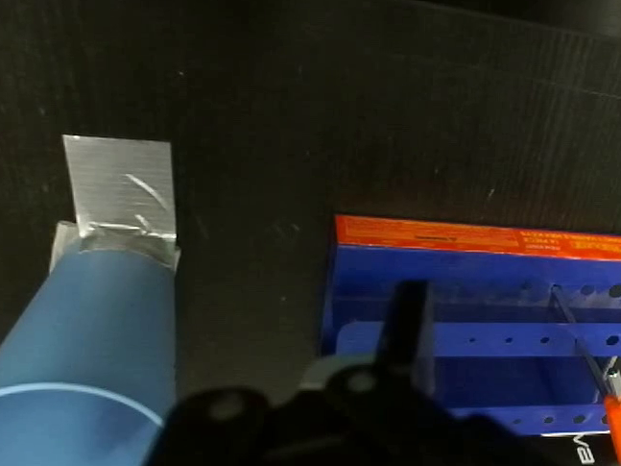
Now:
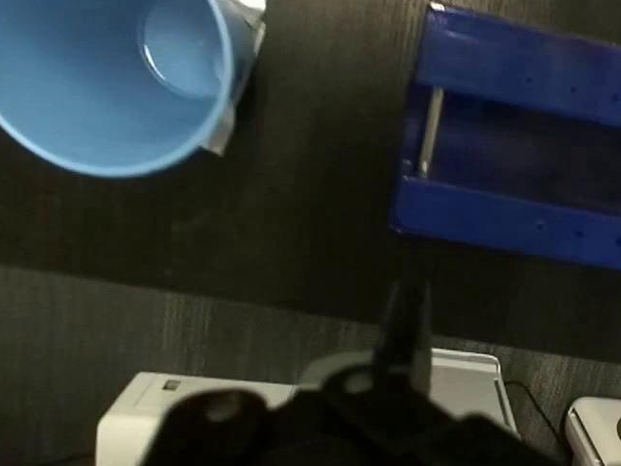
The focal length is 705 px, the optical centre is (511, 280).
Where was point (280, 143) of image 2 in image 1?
[203, 337]
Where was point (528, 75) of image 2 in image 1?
hidden
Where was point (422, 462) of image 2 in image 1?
on the gripper
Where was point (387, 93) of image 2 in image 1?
[301, 289]
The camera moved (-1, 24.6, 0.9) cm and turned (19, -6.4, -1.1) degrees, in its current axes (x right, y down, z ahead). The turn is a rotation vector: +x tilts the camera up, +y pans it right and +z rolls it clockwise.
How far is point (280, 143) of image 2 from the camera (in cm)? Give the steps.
In image 1: (203, 337)
Lens distortion: small
With the camera's turn undone = (203, 337) rotated by (-19, 6.4, 1.1) degrees = (269, 575)
Disparity in y = 575 - 143 = 432 px
Pixels from centre = 575 - 280 = 295 px
Depth = (focal length × move down - pixels from centre × move ahead) / disparity = (705 × 24.6 - 295 × 0.9) / 432 = (17343 - 265.5) / 432 = 17077.5 / 432 = 39.5 cm
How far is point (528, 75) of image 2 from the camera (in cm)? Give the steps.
In image 1: hidden, so can't triangulate
Depth ≈ 36.8 cm
